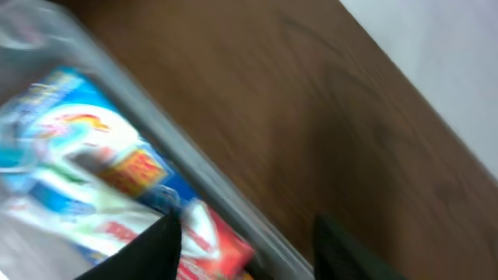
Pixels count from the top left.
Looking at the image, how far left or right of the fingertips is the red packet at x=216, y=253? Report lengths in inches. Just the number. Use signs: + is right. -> -1.1
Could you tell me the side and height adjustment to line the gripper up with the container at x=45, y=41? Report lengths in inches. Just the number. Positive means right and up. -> (-7.8, 2.2)
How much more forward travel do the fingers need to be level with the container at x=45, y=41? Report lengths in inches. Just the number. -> 7.4
